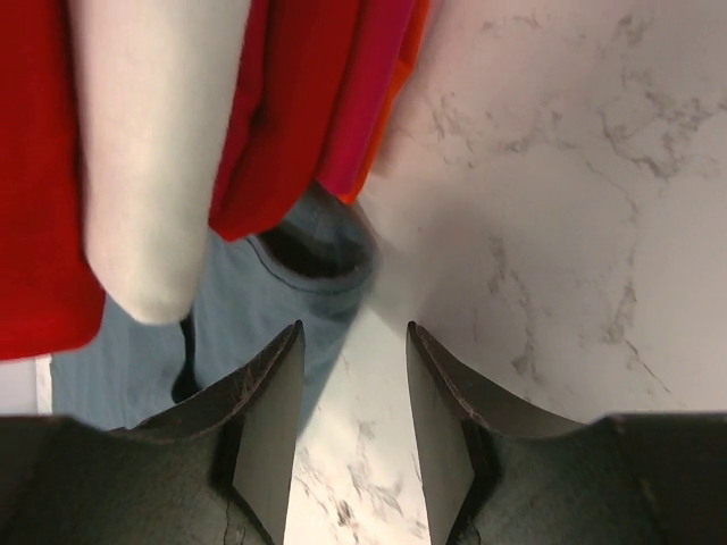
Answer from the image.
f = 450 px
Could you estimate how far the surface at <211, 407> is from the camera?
3.2 inches
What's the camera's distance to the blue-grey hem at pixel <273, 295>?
7.0 inches
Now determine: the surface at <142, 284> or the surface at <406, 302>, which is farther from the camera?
the surface at <406, 302>
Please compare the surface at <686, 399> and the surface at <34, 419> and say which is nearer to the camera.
the surface at <34, 419>
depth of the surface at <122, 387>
15.0 inches
